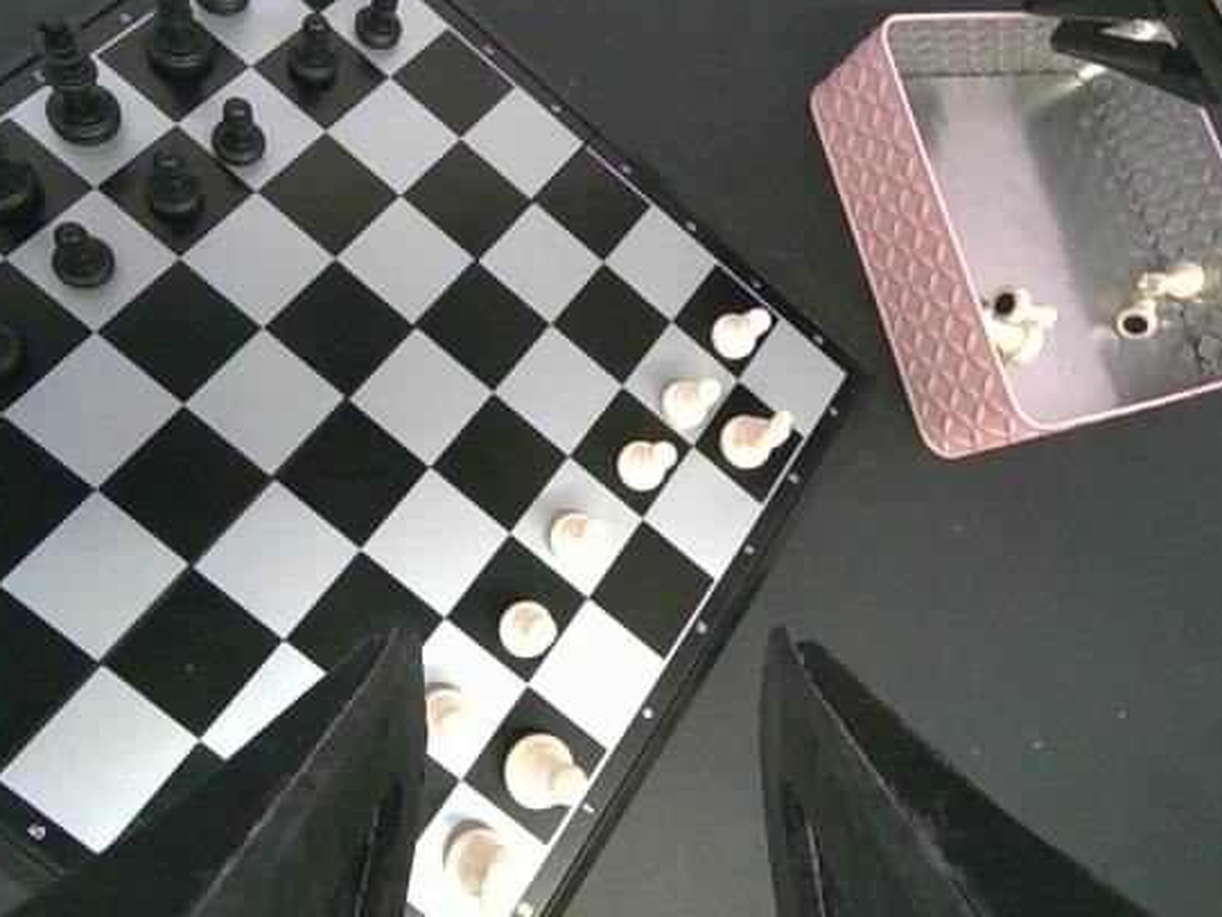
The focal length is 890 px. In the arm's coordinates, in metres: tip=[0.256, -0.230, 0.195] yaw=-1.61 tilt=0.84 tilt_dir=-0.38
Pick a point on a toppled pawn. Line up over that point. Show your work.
Toppled pawn: at (378, 25)
Going straight down, the gripper lands at: (386, 686)
Error right in the picture ≈ -0.022 m
Error up in the picture ≈ 0.209 m
Picture right, in the arm's axes = (cos(yaw), sin(yaw)) = (cos(-1.61), sin(-1.61)) = (-0.039, -0.999)
Picture up, in the arm's axes = (-sin(yaw), cos(yaw)) = (0.999, -0.039)
Move = error right × picture right + error up × picture up = -0.022 × (-0.039, -0.999) + 0.209 × (0.999, -0.039) = (0.210, 0.014) m
Target = tip + move = (0.256, -0.230) + (0.210, 0.014) = (0.466, -0.216) m
Length of the move = √(0.210² + 0.014²) = 0.210 m
Already lined up (within 0.02 m)? 0.210 ≥ 0.02, so no
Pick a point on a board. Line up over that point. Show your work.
Board: at (333, 398)
Going straight down, the gripper lands at: (386, 686)
Error right in the picture ≈ -0.022 m
Error up in the picture ≈ 0.081 m
Picture right, in the arm's axes = (cos(yaw), sin(yaw)) = (cos(-1.61), sin(-1.61)) = (-0.039, -0.999)
Picture up, in the arm's axes = (-sin(yaw), cos(yaw)) = (0.999, -0.039)
Move = error right × picture right + error up × picture up = -0.022 × (-0.039, -0.999) + 0.081 × (0.999, -0.039) = (0.082, 0.019) m
Target = tip + move = (0.256, -0.230) + (0.082, 0.019) = (0.338, -0.211) m
Length of the move = √(0.082² + 0.019²) = 0.084 m
Already lined up (within 0.02 m)? 0.084 ≥ 0.02, so no
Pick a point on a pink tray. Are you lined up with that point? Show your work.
Pink tray: at (997, 161)
Going straight down, the gripper lands at: (386, 686)
Error right in the picture ≈ 0.258 m
Error up in the picture ≈ 0.231 m
Picture right, in the arm's axes = (cos(yaw), sin(yaw)) = (cos(-1.61), sin(-1.61)) = (-0.039, -0.999)
Picture up, in the arm's axes = (-sin(yaw), cos(yaw)) = (0.999, -0.039)
Move = error right × picture right + error up × picture up = 0.258 × (-0.039, -0.999) + 0.231 × (0.999, -0.039) = (0.221, -0.267) m
Target = tip + move = (0.256, -0.230) + (0.221, -0.267) = (0.477, -0.497) m
Length of the move = √(0.221² + (-0.267)²) = 0.347 m
Lined up (within 0.02 m)? 0.347 ≥ 0.02, so no
